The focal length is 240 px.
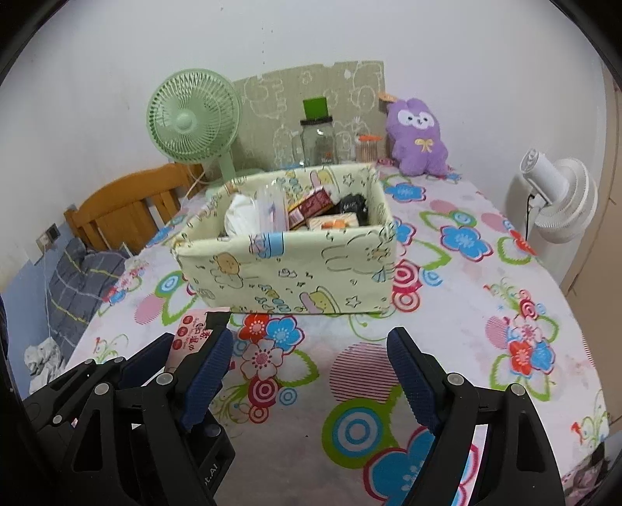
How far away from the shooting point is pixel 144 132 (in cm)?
55.4

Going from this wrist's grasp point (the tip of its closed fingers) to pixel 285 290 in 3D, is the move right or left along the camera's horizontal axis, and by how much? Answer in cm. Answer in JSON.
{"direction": "left", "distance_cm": 2.2}

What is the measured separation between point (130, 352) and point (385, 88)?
741 mm

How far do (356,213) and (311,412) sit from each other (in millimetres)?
207

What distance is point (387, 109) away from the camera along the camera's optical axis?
481 millimetres

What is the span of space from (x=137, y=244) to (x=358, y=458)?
1073mm

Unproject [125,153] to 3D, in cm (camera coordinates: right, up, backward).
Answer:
(-65.6, 40.5, -59.7)

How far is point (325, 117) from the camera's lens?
0.431m

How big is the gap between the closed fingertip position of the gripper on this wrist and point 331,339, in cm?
8.8

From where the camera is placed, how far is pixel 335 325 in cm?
22.1

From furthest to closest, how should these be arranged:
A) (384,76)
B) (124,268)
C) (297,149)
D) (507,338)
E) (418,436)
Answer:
(124,268)
(297,149)
(384,76)
(507,338)
(418,436)

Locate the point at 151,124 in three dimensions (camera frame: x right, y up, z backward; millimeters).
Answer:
(-339, 306, -365)

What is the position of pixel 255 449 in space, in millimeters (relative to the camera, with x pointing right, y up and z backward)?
(-41, -139, -140)

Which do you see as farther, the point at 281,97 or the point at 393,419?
the point at 281,97

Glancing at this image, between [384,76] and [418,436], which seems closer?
[418,436]

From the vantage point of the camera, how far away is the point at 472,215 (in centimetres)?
32.5

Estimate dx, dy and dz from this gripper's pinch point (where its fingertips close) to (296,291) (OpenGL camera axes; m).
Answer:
(-0.013, 0.015, -0.079)

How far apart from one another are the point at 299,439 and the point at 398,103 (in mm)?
654

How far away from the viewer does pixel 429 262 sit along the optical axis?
0.262 metres

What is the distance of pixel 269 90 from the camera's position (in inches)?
19.58

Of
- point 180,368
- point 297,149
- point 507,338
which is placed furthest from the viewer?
point 297,149

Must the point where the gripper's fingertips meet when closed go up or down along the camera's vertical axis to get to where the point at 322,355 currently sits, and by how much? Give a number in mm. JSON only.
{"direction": "down", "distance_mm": 40}

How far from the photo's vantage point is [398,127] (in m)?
0.453

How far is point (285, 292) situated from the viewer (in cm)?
21.1

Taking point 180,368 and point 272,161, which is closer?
point 180,368

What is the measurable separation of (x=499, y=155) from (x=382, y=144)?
39.8 centimetres
